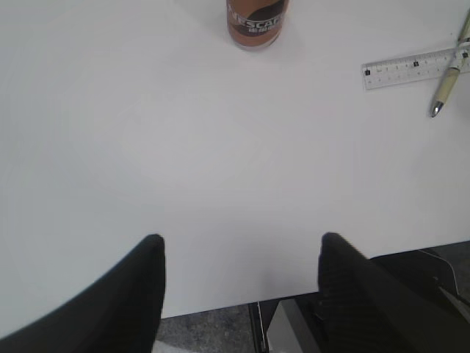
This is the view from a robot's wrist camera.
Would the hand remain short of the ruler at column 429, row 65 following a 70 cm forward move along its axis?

no

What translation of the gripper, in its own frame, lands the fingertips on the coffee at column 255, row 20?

Move 1.4 cm to the right, 7.7 cm up and 24.6 cm forward.

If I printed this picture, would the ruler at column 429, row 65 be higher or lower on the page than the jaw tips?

The ruler at column 429, row 65 is higher in the picture.

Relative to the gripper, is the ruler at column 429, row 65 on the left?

no

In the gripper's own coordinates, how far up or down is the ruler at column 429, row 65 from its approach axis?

You need 3.2 cm up.

